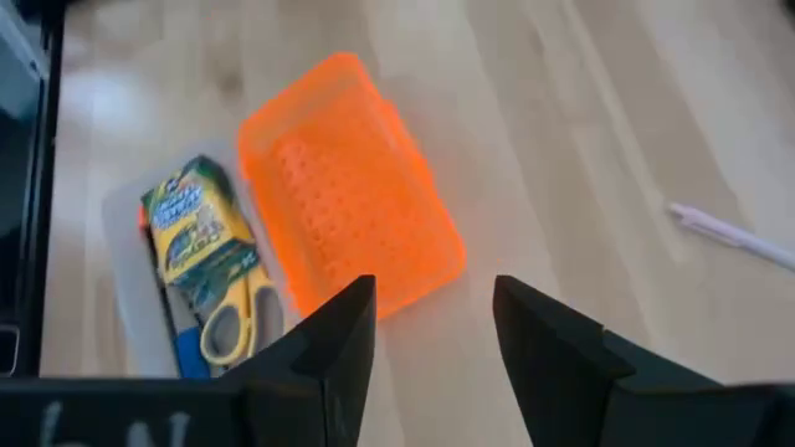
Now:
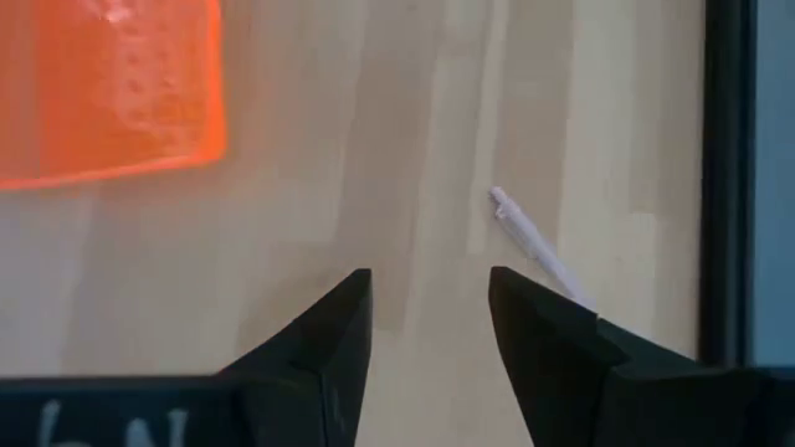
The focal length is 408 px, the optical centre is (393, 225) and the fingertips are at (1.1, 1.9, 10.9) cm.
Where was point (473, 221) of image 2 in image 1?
[668, 237]
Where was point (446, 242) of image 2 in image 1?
[654, 263]
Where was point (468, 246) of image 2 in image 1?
[673, 257]
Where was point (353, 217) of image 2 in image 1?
[570, 275]
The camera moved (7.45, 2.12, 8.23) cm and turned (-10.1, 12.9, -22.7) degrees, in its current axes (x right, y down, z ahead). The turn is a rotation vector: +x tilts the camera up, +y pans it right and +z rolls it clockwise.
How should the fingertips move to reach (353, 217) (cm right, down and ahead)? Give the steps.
Match in image 1: (570, 275)
Lens distortion: small
Corrected for the turn = (570, 275) rotated by (10.1, -12.9, 22.7) degrees = (453, 246)
Shift in x = 453 - 353 = 100 px
Pixels from centre = 453 - 393 = 60 px
Depth = (focal length × move right - pixels from centre × move ahead) / shift = (408 × 7.45 - 60 × 8.23) / 100 = (3039.6 - 493.8) / 100 = 2545.8 / 100 = 25.5 cm
Right of the camera = (x - centre x) × depth / focal length = (353 - 393) × 25.5 / 408 = -2.5 cm
Down from the camera = (y - centre y) × depth / focal length = (217 - 225) × 25.5 / 408 = -0.5 cm
Offset = (right, down, depth) - fingertips = (-2.5, -0.5, 25.5) - (1.1, 1.9, 10.9) = (-3.6, -2.4, 14.6) cm
Between the fingers? no
